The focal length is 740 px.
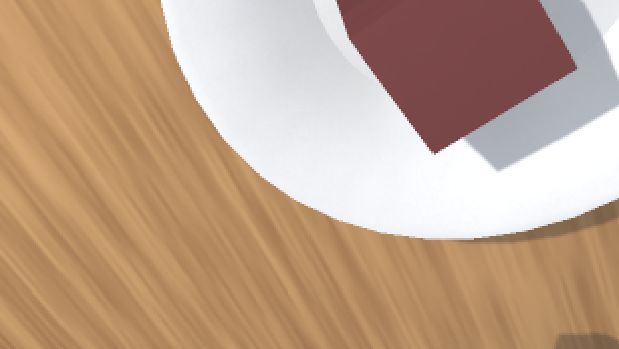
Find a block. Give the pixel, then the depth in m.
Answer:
(450,23), 0.143 m

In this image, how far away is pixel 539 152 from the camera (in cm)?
19.2

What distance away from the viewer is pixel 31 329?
0.743 ft

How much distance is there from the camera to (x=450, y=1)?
14.0 centimetres

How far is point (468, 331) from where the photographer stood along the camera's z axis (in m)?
0.24

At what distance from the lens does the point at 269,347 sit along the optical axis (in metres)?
0.24

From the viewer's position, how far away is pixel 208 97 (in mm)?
167

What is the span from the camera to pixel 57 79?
182mm

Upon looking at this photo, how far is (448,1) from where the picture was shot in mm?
140
